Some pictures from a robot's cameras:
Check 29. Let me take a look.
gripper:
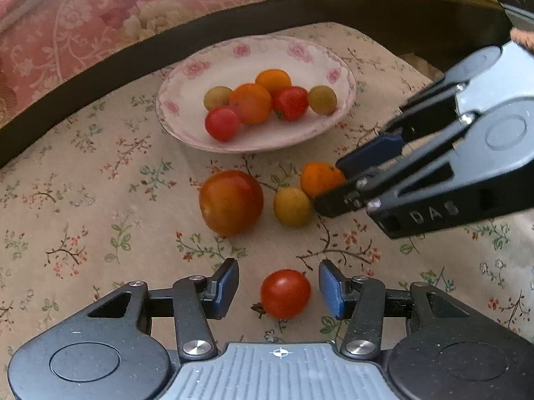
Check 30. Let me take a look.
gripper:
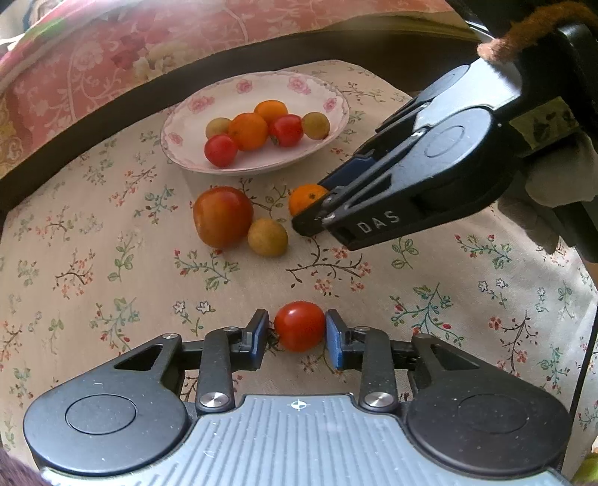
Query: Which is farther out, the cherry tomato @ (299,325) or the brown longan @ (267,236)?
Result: brown longan
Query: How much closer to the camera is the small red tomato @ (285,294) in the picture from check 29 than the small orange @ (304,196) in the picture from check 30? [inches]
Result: 1.9
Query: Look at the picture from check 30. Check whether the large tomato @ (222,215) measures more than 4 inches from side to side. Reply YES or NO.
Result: NO
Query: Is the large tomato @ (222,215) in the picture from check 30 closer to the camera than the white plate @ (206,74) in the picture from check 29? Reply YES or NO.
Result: YES
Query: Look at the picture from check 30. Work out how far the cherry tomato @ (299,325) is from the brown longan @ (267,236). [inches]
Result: 2.6
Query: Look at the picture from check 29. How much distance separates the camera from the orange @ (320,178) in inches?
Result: 7.3
